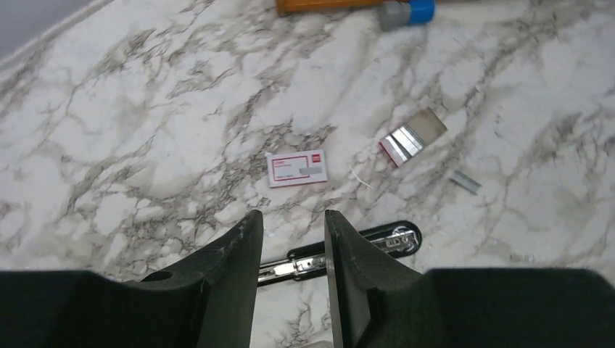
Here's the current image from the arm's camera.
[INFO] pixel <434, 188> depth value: 38cm
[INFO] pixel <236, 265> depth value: 9cm
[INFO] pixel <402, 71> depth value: 40cm
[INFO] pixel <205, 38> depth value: 41cm
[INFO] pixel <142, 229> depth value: 38cm
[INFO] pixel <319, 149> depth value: 38cm
